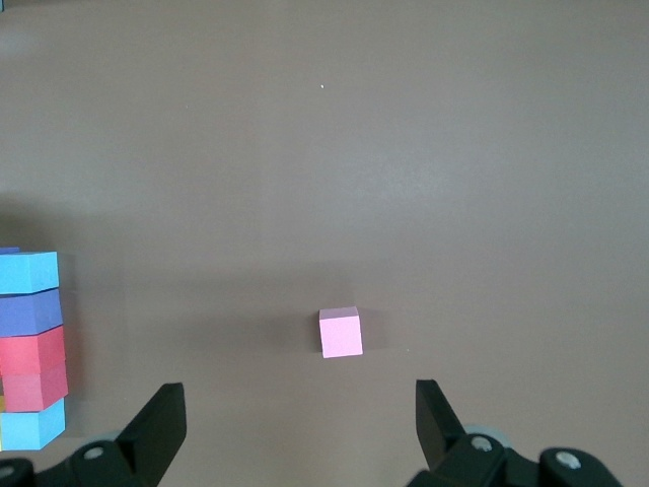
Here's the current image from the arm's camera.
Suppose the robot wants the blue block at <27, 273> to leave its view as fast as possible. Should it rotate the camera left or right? Right
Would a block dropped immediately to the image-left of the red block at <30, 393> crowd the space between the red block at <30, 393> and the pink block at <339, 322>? No
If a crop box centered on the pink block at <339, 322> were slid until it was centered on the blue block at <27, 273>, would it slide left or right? Left
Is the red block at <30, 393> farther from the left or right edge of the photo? Right
